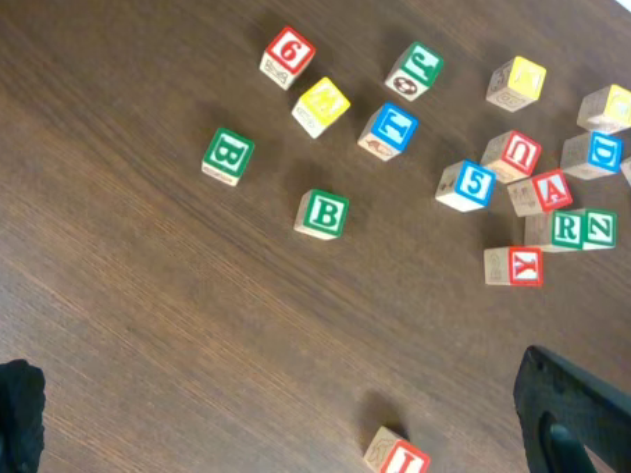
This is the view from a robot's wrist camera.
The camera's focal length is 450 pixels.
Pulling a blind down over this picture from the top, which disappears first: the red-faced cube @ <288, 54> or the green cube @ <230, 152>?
The red-faced cube.
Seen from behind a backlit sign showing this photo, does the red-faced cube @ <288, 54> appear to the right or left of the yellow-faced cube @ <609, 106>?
Right.
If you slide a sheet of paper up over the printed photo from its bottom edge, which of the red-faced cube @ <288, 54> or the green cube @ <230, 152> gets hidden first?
The green cube.
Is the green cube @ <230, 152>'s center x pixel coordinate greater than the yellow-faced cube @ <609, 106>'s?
No.
